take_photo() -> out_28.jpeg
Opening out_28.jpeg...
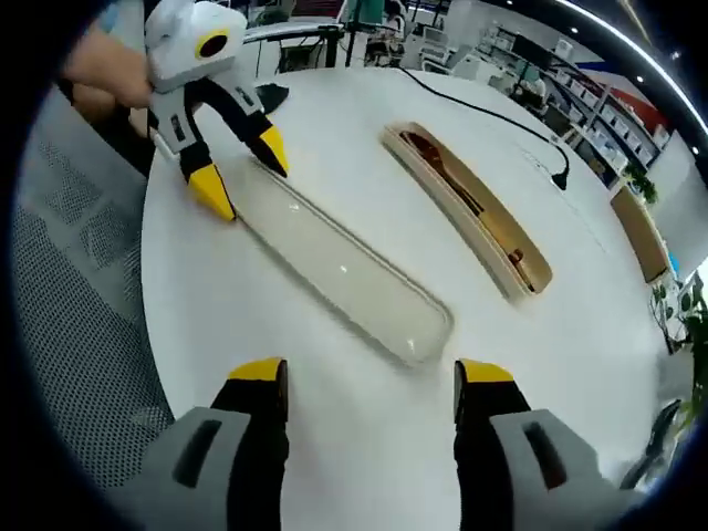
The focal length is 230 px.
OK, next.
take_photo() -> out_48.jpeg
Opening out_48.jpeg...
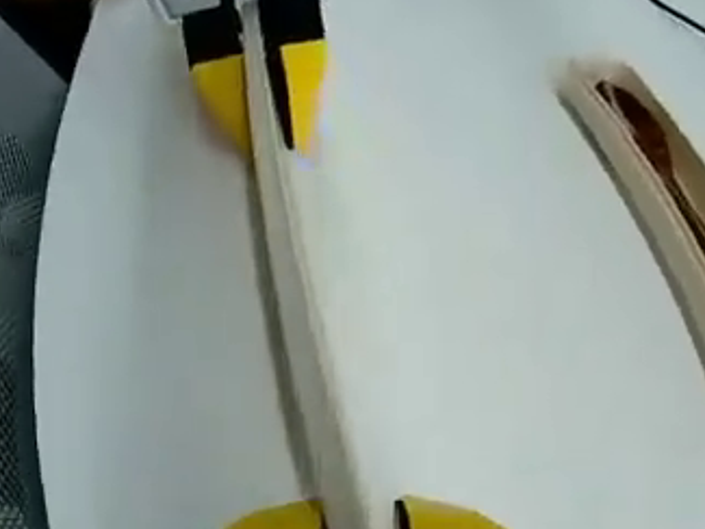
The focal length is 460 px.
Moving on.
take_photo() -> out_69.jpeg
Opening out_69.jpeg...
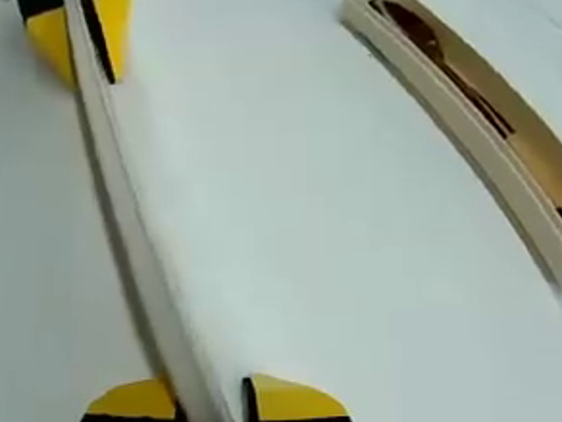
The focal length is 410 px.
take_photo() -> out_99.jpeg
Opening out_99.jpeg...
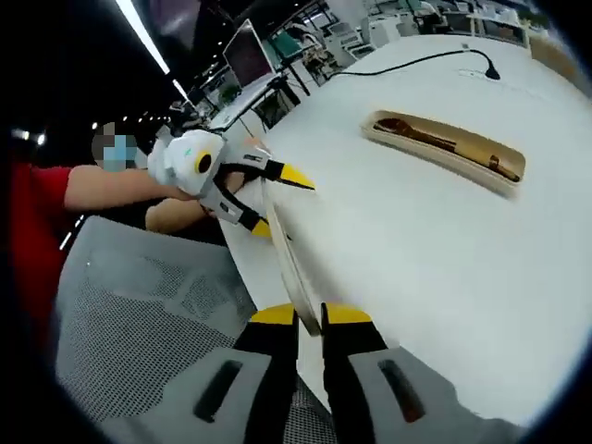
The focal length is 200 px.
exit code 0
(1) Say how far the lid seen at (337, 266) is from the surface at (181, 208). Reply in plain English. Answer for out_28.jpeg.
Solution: ~16.3 centimetres
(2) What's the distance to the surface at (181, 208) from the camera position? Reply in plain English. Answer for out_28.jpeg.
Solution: About 16.5 centimetres from the camera.
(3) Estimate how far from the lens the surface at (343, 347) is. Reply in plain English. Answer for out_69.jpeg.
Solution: Roughly 13.8 centimetres.
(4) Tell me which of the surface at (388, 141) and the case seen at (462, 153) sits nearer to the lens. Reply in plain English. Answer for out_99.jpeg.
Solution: Going with the case seen at (462, 153).
